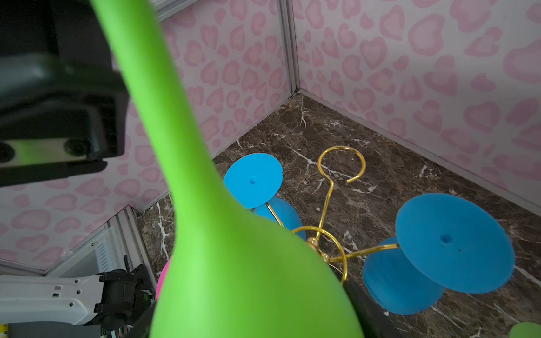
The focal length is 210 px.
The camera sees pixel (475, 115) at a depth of 0.464 m.
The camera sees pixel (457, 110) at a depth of 0.485 m.
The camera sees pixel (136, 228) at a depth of 0.623 m.
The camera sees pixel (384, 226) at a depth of 0.490 m.
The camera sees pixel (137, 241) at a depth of 0.595 m.
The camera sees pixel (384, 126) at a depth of 0.661 m.
